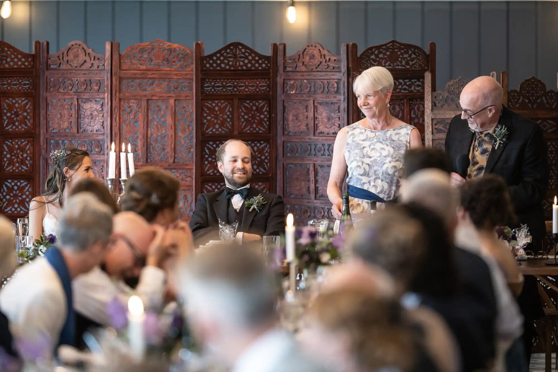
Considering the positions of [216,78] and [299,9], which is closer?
[216,78]

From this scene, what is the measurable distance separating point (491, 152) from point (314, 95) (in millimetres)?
4338

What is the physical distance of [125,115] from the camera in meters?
12.4

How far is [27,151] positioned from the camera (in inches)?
489

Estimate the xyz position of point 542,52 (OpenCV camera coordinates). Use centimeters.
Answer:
(343, -174, 1633)

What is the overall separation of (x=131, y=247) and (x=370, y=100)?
378 centimetres

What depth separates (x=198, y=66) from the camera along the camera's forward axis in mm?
11992

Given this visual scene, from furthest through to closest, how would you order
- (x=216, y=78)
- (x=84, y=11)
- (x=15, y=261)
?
(x=84, y=11) → (x=216, y=78) → (x=15, y=261)

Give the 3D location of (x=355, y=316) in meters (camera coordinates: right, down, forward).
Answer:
(0.14, 0.23, 2.24)

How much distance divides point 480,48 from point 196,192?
5741mm

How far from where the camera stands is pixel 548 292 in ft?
33.5

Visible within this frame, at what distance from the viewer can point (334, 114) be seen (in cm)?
1226

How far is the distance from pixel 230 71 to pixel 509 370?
24.8ft

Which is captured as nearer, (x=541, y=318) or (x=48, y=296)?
(x=48, y=296)

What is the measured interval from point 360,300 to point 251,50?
32.6 ft

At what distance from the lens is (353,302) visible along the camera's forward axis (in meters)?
2.26

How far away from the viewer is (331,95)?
1217cm

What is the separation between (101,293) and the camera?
4.27 m

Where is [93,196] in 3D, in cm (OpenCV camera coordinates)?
(-73, 4, 492)

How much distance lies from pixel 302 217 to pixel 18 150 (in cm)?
291

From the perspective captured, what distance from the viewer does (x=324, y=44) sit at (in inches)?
636

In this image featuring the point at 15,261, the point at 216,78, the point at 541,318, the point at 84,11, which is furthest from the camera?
the point at 84,11

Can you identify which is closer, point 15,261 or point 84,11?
point 15,261
